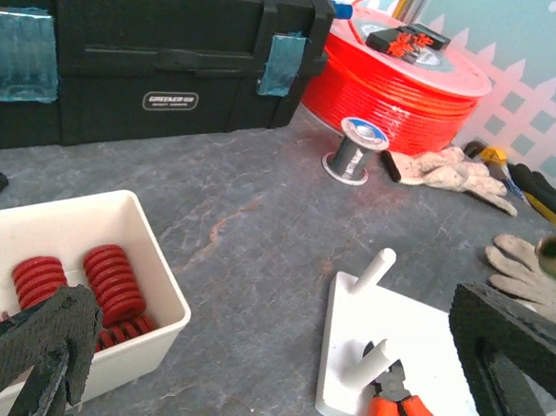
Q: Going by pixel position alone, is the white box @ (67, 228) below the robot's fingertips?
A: No.
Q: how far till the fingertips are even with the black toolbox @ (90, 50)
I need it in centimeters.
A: About 25.8 cm.
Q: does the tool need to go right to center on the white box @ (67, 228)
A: No.
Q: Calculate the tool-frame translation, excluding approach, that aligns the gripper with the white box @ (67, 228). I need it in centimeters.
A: Move 14.6 cm left and 6.0 cm down.
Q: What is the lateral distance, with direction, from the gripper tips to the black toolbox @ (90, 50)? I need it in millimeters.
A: For the black toolbox @ (90, 50): 161 mm left.
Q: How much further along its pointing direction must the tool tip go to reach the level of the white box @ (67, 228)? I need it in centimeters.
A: Around 14.4 cm to go.
